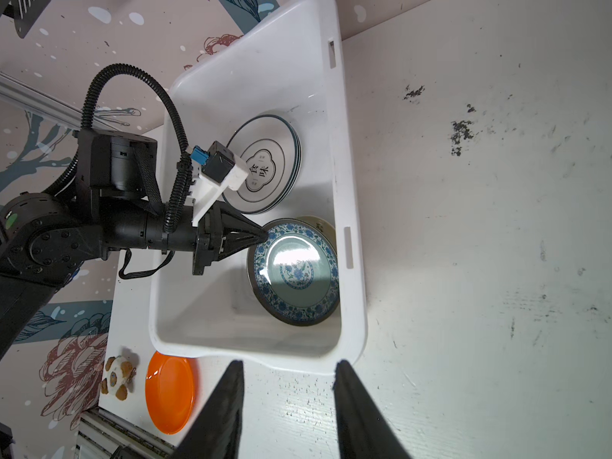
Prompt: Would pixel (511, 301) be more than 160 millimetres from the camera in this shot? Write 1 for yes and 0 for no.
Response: 1

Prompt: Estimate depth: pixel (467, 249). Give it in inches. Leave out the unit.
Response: 13.1

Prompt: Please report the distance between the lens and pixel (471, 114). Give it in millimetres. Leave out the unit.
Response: 354

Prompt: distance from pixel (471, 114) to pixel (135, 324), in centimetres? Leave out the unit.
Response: 77.3

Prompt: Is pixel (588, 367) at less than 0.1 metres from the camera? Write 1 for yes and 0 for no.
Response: 0

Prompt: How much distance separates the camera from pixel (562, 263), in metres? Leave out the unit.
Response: 0.292

